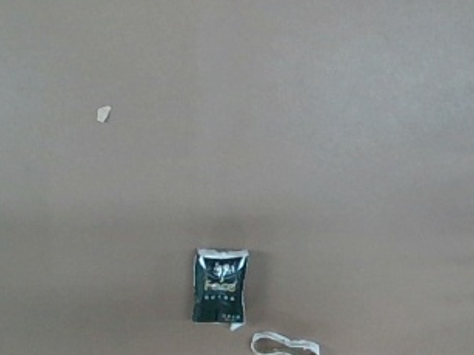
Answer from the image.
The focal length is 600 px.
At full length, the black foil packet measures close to 2.9 inches.
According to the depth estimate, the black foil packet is 23.6 inches from the camera.
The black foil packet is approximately 2.0 inches in width.
